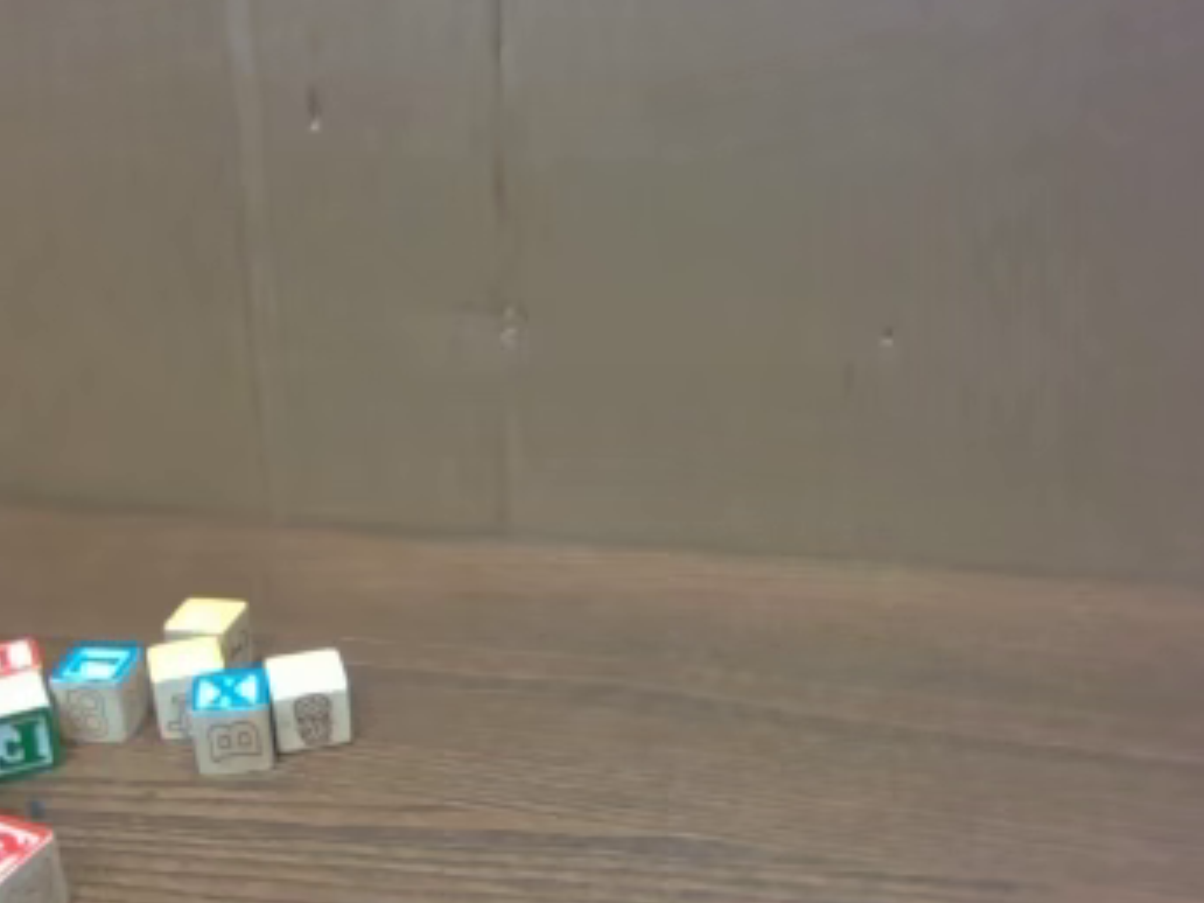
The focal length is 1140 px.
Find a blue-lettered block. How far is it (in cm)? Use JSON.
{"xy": [229, 712], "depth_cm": 43.8}
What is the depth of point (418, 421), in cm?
64.2
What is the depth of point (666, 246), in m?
0.565
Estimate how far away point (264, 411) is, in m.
0.670
